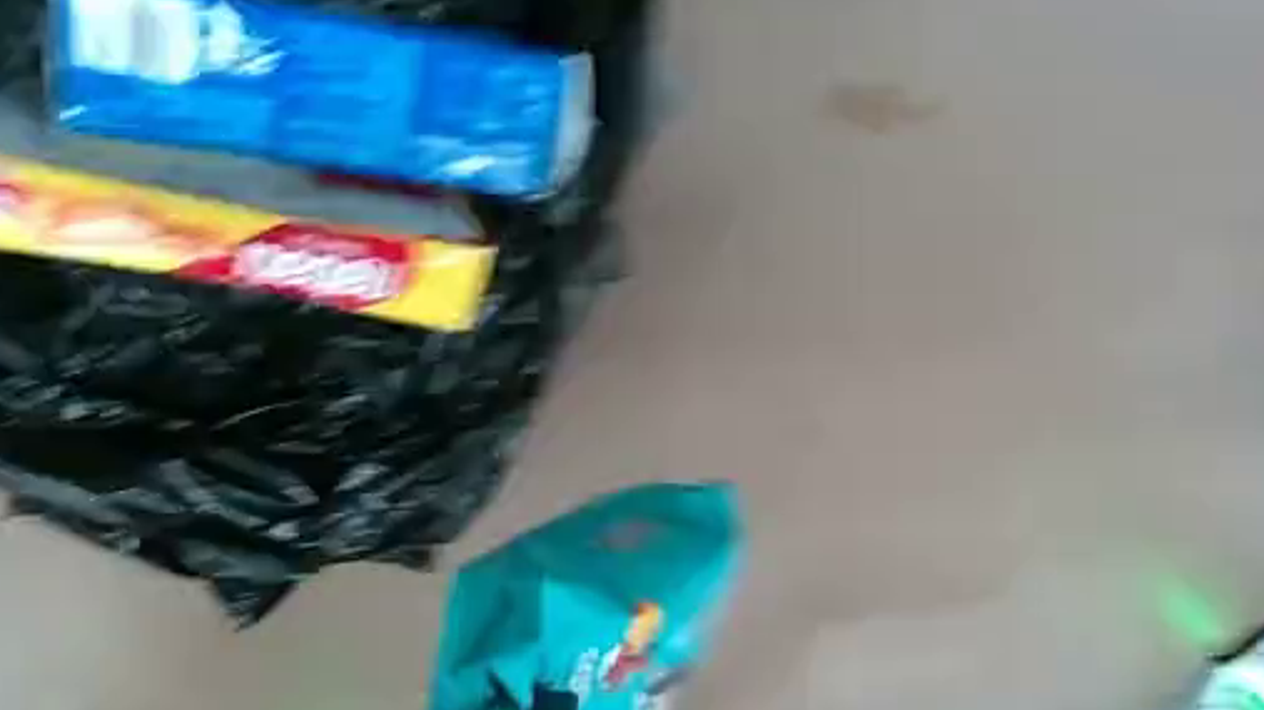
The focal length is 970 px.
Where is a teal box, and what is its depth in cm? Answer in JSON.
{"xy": [594, 616], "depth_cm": 15.6}
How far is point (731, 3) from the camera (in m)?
0.42
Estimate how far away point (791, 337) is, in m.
0.54
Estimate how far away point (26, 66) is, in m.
0.34
